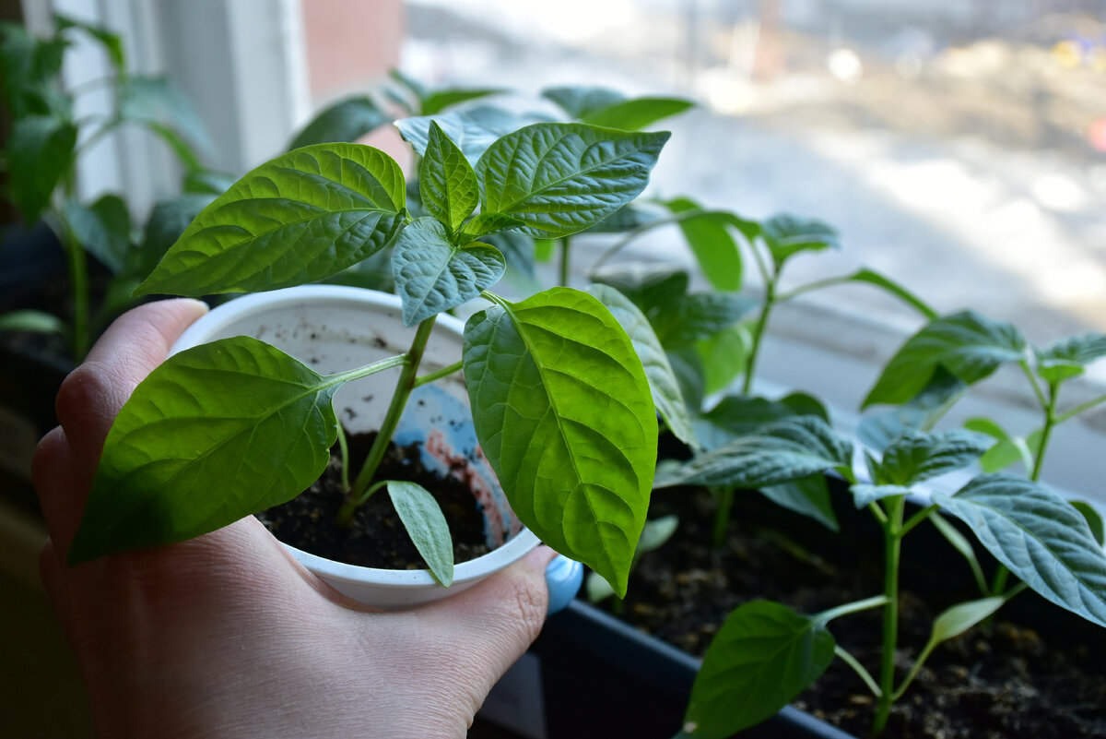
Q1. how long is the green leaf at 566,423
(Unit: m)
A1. It's about 0.056 m long.

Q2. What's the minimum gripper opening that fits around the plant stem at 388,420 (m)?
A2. roughly 0.003 m

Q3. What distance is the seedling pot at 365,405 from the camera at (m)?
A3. It's about 0.331 m away.

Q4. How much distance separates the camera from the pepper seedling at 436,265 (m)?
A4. 0.240 m from the camera.

